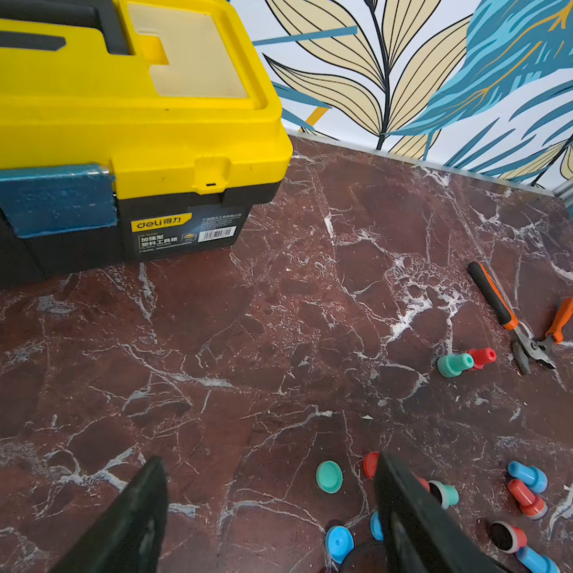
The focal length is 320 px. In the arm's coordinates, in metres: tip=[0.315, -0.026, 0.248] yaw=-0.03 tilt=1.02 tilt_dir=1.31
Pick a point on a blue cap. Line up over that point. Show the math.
Blue cap: at (341, 544)
Where the gripper would land: (180, 472)
Gap right in the picture ≈ 0.156 m
Gap up in the picture ≈ -0.056 m
Picture right, in the arm's axes = (cos(yaw), sin(yaw)) = (cos(-0.03), sin(-0.03)) = (1.000, -0.030)
Picture up, in the arm's axes = (-sin(yaw), cos(yaw)) = (0.030, 1.000)
Move = gap right · picture right + gap up · picture up = 0.156 · (1.000, -0.030) + (-0.056) · (0.030, 1.000) = (0.154, -0.061) m
New position = tip + move = (0.315, -0.026) + (0.154, -0.061) = (0.469, -0.087) m
Length of the move = √(0.154² + (-0.061)²) = 0.166 m
Lined up before moving (within 0.02 m)? 0.166 ≥ 0.02, so no
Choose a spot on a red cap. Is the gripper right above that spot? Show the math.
Red cap: at (484, 355)
Where the gripper would land: (180, 472)
Gap right in the picture ≈ 0.369 m
Gap up in the picture ≈ 0.127 m
Picture right, in the arm's axes = (cos(yaw), sin(yaw)) = (cos(-0.03), sin(-0.03)) = (1.000, -0.030)
Picture up, in the arm's axes = (-sin(yaw), cos(yaw)) = (0.030, 1.000)
Move = gap right · picture right + gap up · picture up = 0.369 · (1.000, -0.030) + 0.127 · (0.030, 1.000) = (0.373, 0.116) m
New position = tip + move = (0.315, -0.026) + (0.373, 0.116) = (0.688, 0.090) m
Length of the move = √(0.373² + 0.116²) = 0.391 m
Lined up (within 0.02 m)? 0.391 ≥ 0.02, so no
